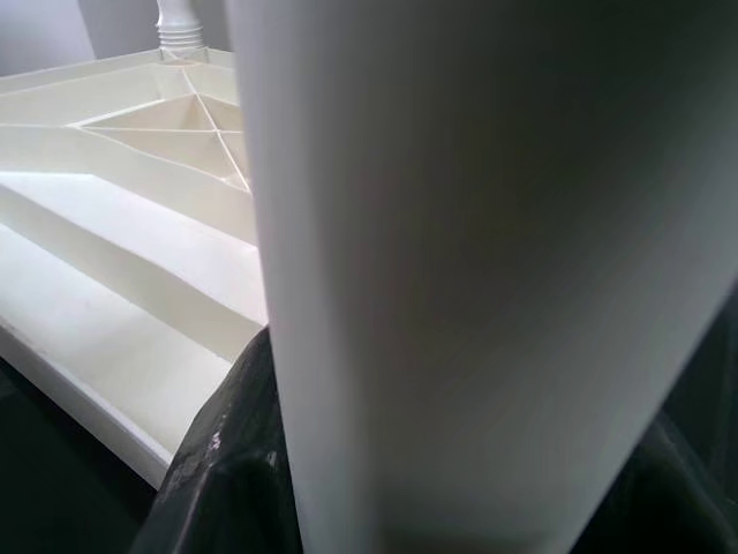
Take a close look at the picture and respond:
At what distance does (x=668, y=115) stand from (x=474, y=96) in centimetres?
1.8

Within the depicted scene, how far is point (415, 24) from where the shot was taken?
1.57 inches

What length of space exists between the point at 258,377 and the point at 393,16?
0.155ft

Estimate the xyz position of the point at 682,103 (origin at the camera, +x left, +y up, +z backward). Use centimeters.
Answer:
(-2.8, 1.5, -4.2)

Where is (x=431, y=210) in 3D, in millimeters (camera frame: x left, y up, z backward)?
(-6, 6, -46)

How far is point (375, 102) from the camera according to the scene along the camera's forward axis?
43 millimetres

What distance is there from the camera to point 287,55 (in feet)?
0.143

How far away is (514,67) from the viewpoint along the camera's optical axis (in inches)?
1.60

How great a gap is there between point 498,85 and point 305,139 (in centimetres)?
1.9

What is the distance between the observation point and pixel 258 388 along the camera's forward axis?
0.207ft

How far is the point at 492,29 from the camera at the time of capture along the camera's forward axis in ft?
0.130

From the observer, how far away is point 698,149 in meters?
0.045

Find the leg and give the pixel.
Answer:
(461,264)

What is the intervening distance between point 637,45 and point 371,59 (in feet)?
0.075

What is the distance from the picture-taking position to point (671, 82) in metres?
0.041

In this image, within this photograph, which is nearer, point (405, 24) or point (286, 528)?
point (405, 24)
